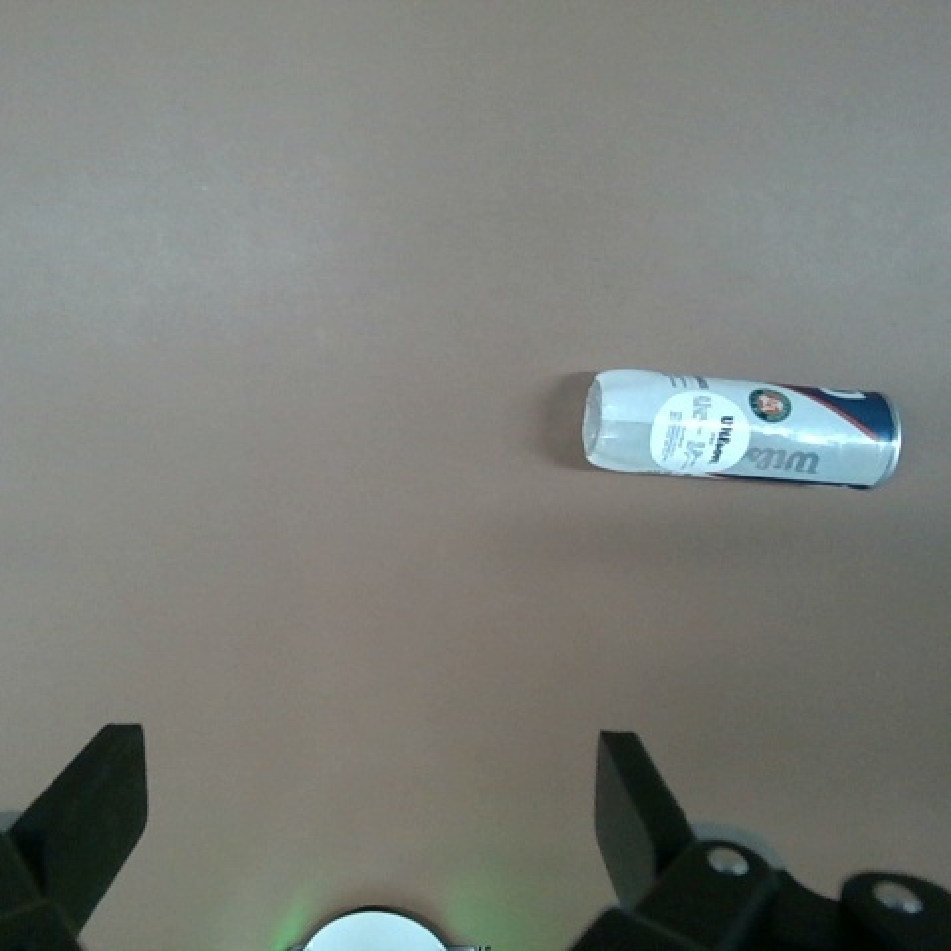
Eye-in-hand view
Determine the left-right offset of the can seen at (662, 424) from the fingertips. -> 17.9 cm to the right
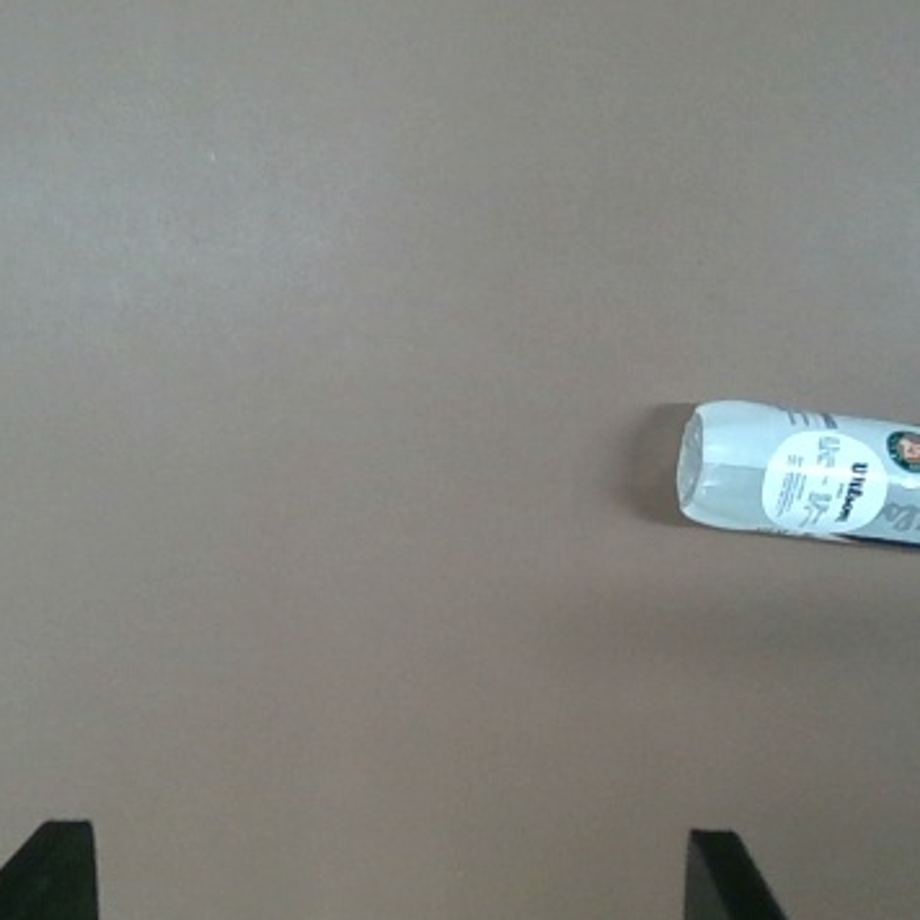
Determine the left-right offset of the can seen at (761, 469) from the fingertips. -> 18.0 cm to the right
